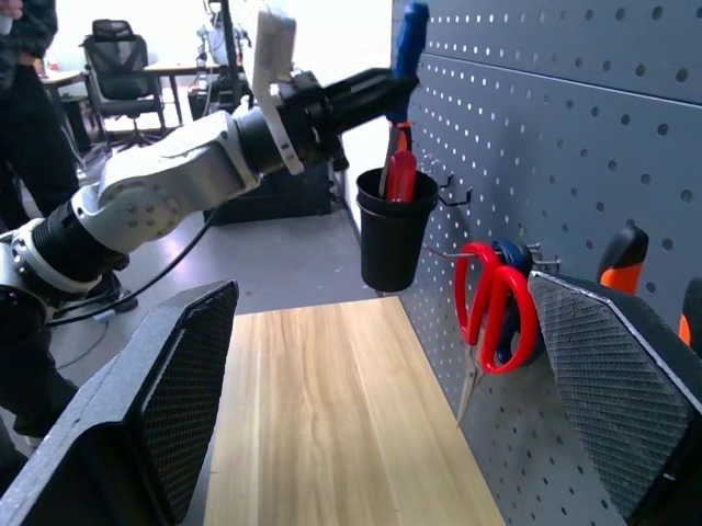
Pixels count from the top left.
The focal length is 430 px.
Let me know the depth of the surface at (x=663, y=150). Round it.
approx. 8 inches
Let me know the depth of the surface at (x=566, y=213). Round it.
approx. 11 inches
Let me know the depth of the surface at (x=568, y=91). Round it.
approx. 10 inches
